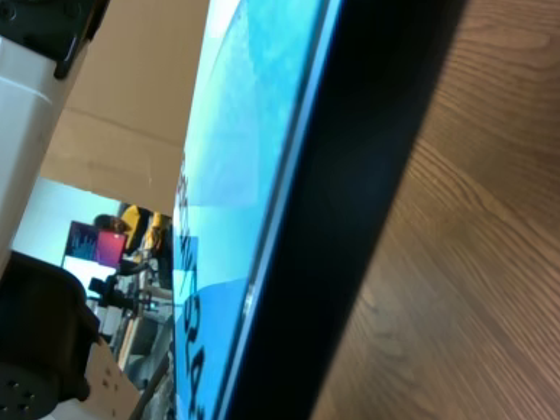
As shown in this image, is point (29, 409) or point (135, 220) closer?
point (29, 409)

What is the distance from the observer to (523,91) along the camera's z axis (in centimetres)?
40.0

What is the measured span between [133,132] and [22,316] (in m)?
0.604

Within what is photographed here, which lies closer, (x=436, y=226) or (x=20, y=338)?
(x=20, y=338)

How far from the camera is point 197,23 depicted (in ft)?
2.616

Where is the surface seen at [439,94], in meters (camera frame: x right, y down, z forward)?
(0.162, -0.119, 0.507)

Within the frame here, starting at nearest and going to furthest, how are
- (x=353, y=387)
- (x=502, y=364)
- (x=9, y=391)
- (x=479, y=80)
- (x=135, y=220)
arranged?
(x=9, y=391)
(x=502, y=364)
(x=479, y=80)
(x=353, y=387)
(x=135, y=220)

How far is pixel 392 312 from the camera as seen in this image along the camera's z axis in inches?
18.67

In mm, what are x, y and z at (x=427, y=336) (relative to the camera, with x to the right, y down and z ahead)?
(124, 108, 420)

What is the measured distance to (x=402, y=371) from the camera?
43.6cm

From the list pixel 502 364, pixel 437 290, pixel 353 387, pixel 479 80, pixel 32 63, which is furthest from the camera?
pixel 353 387

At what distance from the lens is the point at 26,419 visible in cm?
29.2

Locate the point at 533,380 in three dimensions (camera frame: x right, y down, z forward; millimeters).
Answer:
(160, 108, 321)

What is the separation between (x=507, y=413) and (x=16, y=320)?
0.328 metres

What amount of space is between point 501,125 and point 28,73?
1.201 feet

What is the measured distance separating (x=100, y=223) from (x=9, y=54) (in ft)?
10.854

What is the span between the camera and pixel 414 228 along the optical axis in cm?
48.1

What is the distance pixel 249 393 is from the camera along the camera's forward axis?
50 millimetres

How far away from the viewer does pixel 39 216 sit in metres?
3.293

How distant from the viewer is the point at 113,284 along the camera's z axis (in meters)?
2.944

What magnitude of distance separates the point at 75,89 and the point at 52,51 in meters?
0.678

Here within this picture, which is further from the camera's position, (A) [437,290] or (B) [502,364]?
(A) [437,290]
